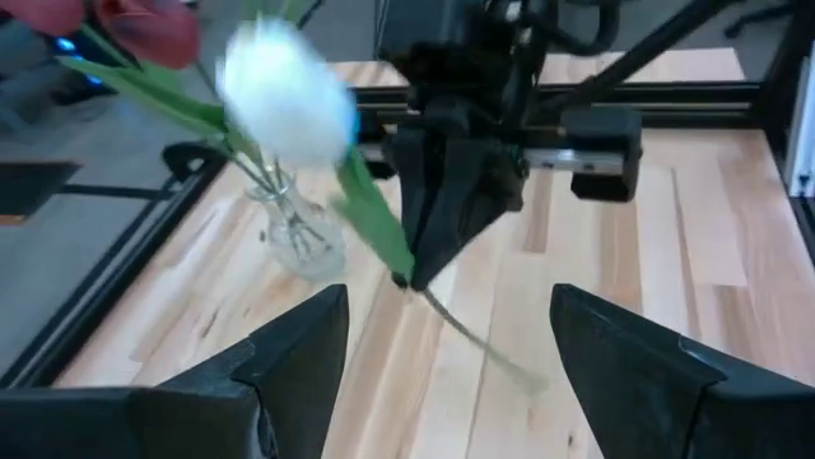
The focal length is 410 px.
**With a barrier placed midway between the white tulip at (x=287, y=97) and the maroon tulip at (x=150, y=26), which side of it in the image, left or right, would the arm reach to grab the white tulip at (x=287, y=97)?**
Right

**Which side of the photo is the maroon tulip at (x=150, y=26) not on, left or right?**
Right

**Towing the white tulip at (x=287, y=97) and the maroon tulip at (x=150, y=26) away from the lens together, is the white tulip at (x=287, y=97) the trailing one?**
Yes

**Should the photographer's focus distance for the maroon tulip at (x=150, y=26) be set farther or nearer compared with that for the white tulip at (x=287, y=97)?**
Farther

**If this photo were mirrored horizontally, on which side of the gripper would the white tulip at (x=287, y=97) appear, left or right?**
Right

